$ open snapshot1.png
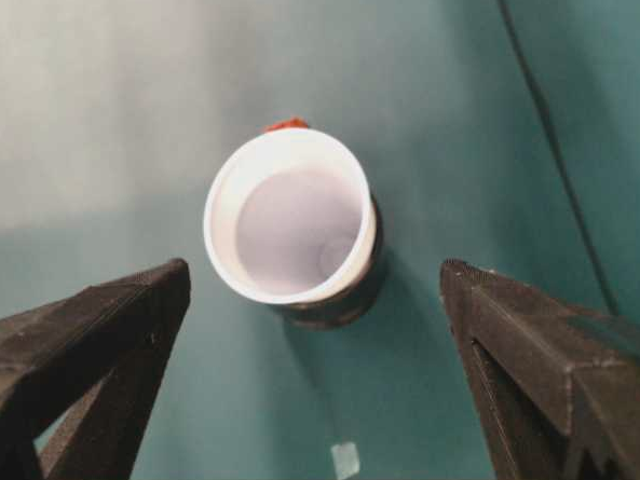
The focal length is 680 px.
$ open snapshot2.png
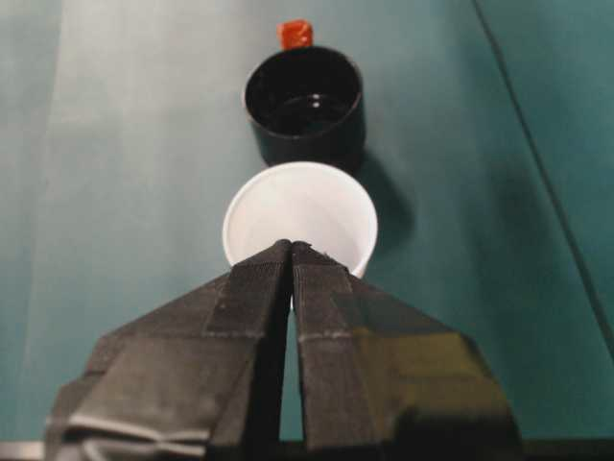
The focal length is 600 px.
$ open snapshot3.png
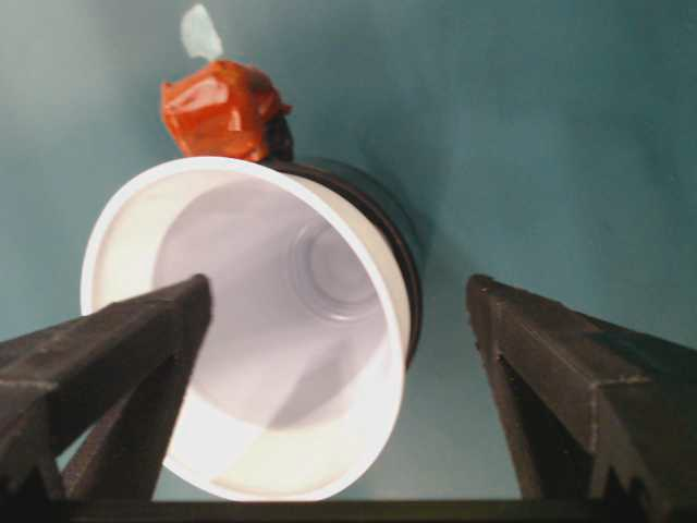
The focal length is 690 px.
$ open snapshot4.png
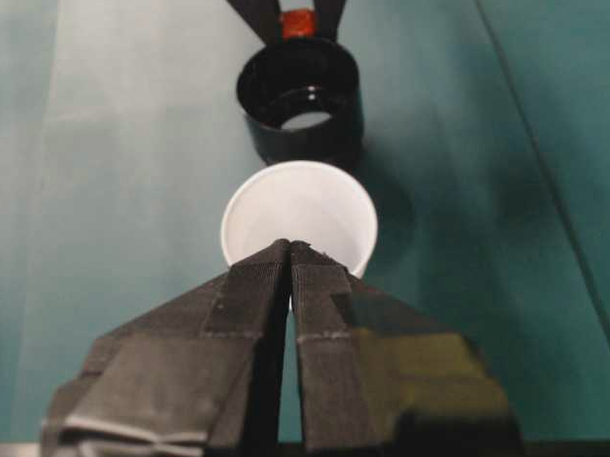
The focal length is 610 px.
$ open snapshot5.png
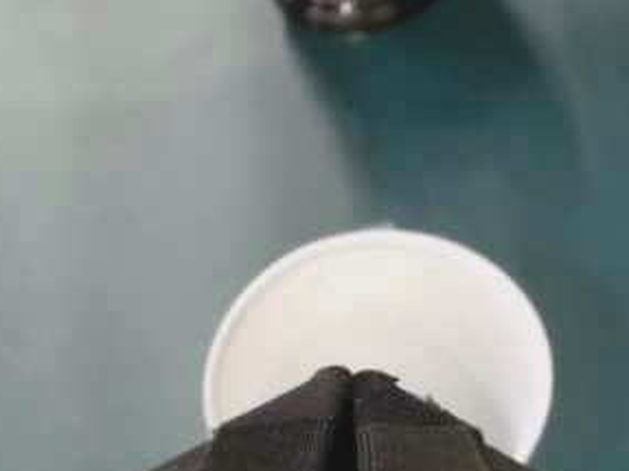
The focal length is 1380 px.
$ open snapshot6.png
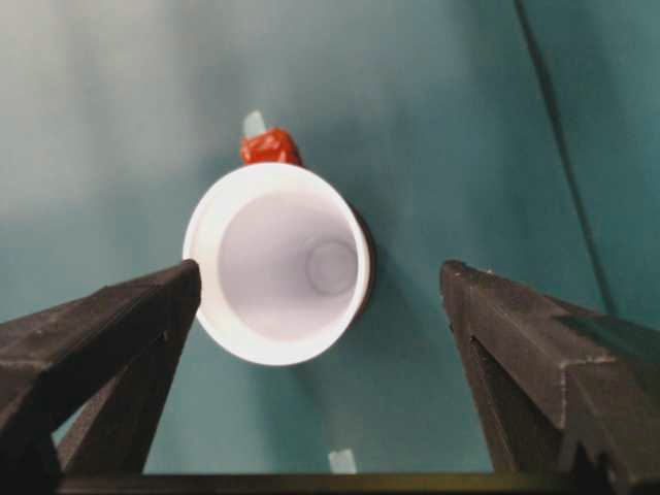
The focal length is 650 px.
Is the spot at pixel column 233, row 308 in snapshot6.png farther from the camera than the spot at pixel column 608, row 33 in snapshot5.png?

no

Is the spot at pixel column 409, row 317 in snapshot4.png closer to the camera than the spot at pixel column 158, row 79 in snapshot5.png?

yes

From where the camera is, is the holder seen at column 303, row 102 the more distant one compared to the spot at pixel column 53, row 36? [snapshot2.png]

no

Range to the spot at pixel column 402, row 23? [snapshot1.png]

41.9 cm

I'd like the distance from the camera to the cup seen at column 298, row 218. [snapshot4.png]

34.5 cm

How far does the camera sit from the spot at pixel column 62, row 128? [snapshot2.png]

45.1 cm

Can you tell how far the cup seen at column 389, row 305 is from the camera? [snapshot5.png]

33.6 cm

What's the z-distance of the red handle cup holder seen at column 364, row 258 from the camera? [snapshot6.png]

25.2 cm

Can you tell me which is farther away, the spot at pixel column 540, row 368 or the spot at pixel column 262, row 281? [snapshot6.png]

the spot at pixel column 262, row 281

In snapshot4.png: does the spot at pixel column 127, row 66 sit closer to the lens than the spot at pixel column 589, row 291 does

no

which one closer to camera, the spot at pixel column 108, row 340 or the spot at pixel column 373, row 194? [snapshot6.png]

the spot at pixel column 108, row 340

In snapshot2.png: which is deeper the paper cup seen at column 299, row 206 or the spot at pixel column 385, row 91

the spot at pixel column 385, row 91

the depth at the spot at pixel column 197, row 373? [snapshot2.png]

6.0 cm

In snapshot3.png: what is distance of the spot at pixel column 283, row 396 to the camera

18.9 cm

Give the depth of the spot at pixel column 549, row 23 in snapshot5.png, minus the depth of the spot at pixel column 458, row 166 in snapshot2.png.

6.3 cm

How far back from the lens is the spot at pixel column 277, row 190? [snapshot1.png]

33.5 cm

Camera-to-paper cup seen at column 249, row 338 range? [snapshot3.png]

19.9 cm

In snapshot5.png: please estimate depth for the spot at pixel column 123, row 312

41.4 cm

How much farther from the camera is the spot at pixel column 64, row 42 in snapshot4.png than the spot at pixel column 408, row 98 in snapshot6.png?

17.0 cm

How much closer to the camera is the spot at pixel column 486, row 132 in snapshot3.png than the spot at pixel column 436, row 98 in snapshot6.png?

11.8 cm

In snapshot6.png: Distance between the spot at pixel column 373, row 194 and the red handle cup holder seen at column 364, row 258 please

9.4 cm

